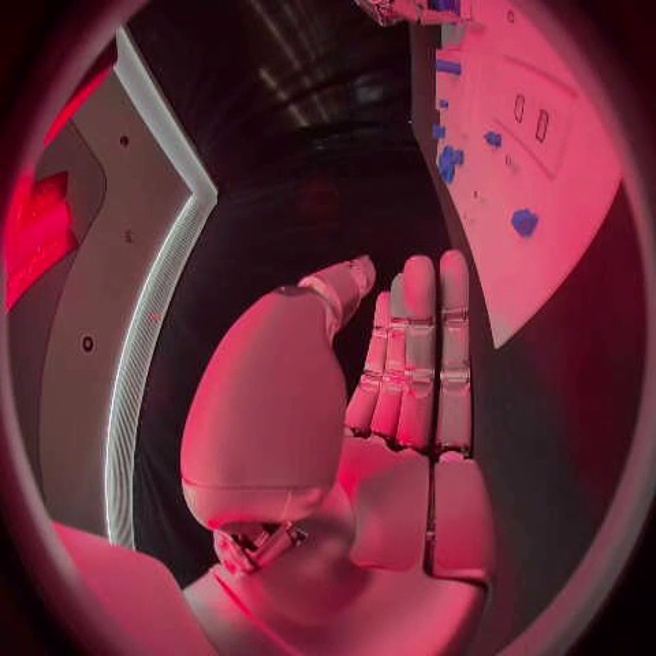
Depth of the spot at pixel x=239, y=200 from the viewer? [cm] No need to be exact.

Approx. 131 cm.

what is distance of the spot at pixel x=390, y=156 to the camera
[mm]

Approx. 1005 mm.

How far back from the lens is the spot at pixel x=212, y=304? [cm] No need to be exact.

Approx. 99 cm.

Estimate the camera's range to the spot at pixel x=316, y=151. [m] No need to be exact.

Approx. 1.22 m.

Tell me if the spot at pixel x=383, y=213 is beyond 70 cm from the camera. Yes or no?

Yes.

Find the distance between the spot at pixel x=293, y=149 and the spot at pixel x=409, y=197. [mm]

Approx. 1107 mm.

